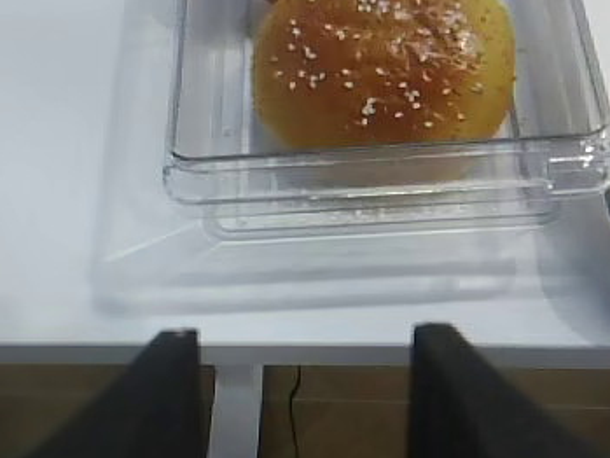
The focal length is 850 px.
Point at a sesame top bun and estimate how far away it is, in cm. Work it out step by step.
Location: (387, 49)
Endpoints: (254, 54), (512, 38)
Size in pixels = sqrt((512 - 254)**2 + (54 - 38)**2) = 258 px
True size ~ 9.0 cm
Distance from the camera = focal length * true size / size in pixels = 850 * 9.0 / 258 = 29.7 cm
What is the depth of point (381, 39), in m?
0.29
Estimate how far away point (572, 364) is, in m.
0.28
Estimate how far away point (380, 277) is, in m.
0.29
